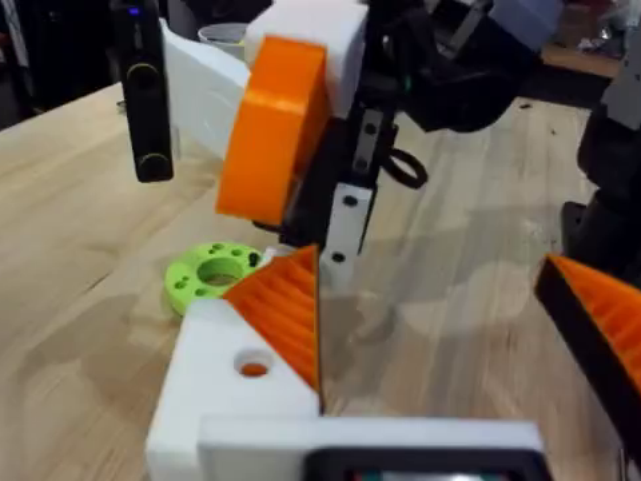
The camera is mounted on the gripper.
Question: From this vantage point, how far off is the spot at pixel (466, 357)?
[A] 18.2 centimeters
[B] 37.6 centimeters
[C] 8.8 centimeters
Answer: [B]

Question: depth check: the spot at pixel (469, 392) beyond the spot at pixel (219, 128)?
[A] Yes
[B] No
Answer: [A]

Question: Tell which is farther away: the spot at pixel (219, 369) or the spot at pixel (556, 373).
[A] the spot at pixel (219, 369)
[B] the spot at pixel (556, 373)
Answer: [B]

Question: Can you see whether the spot at pixel (453, 191) or the spot at pixel (99, 262) is farther from the camera?
[A] the spot at pixel (453, 191)
[B] the spot at pixel (99, 262)
Answer: [A]

Question: In the actual world, the spot at pixel (453, 191) is how far from the spot at pixel (556, 373)?
[A] 17.8 centimeters
[B] 26.9 centimeters
Answer: [B]

